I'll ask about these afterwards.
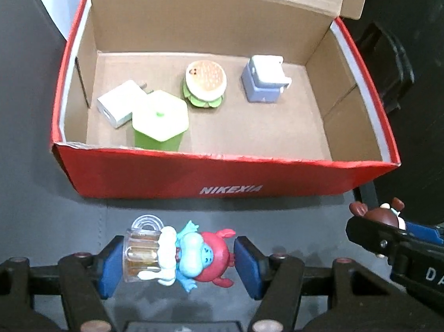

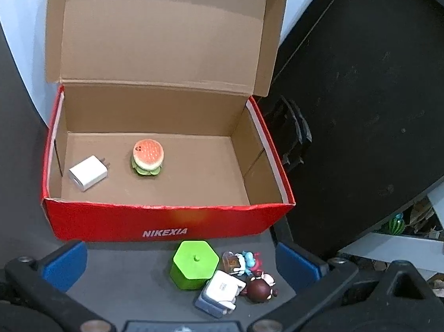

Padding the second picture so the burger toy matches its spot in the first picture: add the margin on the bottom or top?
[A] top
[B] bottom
B
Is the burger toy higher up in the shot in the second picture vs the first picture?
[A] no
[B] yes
A
